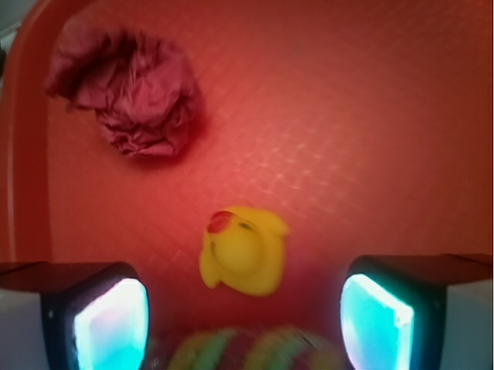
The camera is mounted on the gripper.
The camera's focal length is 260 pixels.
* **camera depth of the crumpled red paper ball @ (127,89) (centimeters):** 9.2
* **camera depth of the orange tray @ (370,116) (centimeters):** 11.4
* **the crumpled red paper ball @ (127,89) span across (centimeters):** 5.1
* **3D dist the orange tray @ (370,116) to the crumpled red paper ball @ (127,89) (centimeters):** 10.5
